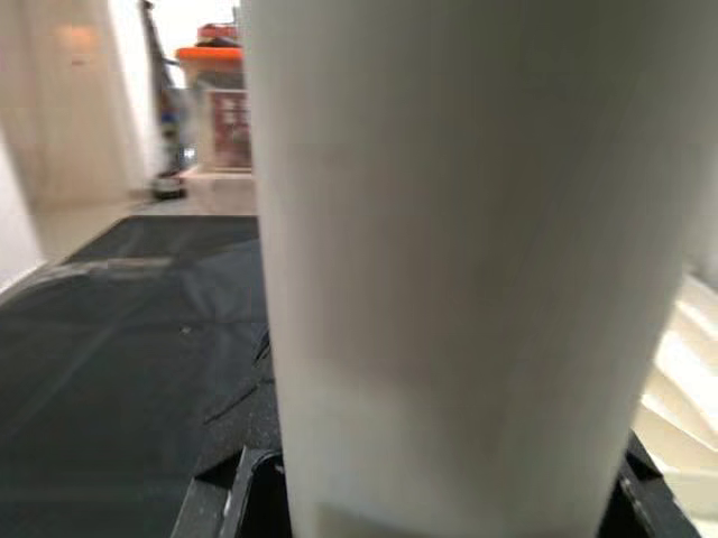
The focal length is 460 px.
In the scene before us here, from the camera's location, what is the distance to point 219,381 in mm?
399

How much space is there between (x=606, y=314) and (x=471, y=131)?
1.00 inches

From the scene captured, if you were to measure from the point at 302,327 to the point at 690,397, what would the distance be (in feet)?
1.299

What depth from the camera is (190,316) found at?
19.29 inches

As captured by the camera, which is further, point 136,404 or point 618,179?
point 136,404

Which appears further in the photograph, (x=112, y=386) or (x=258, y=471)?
(x=112, y=386)

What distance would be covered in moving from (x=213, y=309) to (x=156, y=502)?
234 mm

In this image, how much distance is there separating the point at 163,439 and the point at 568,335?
1.178 feet

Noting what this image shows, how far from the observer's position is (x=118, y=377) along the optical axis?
402 millimetres

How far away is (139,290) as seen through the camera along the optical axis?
538mm

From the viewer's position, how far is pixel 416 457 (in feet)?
0.188

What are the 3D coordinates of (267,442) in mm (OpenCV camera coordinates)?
(-13, 25, 64)

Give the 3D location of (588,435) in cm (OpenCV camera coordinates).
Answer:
(2.9, 2.2, 5.7)

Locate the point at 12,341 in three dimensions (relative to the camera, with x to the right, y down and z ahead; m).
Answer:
(-0.343, 0.076, 0.447)

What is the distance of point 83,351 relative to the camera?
43.4cm

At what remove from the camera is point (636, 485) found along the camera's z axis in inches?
2.53

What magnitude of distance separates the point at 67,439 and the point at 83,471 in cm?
3.8

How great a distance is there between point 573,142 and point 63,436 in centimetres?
41.2

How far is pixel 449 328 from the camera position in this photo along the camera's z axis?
49mm

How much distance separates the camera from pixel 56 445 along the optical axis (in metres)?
0.335
